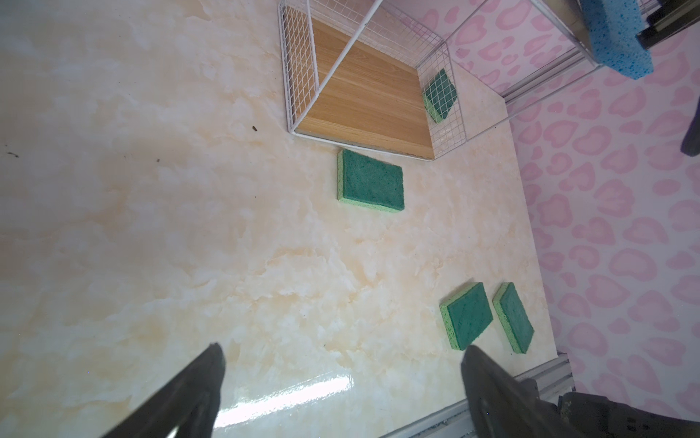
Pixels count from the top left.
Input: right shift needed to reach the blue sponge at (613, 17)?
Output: yes
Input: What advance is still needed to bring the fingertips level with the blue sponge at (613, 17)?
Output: ~8.7 in
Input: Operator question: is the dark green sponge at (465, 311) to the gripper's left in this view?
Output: no
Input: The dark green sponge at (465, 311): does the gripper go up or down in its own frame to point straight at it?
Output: down
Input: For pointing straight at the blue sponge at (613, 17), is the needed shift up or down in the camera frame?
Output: up
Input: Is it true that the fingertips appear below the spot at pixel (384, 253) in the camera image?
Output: yes
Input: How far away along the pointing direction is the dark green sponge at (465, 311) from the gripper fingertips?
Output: ~9.7 in
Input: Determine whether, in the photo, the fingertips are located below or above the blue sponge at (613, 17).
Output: below
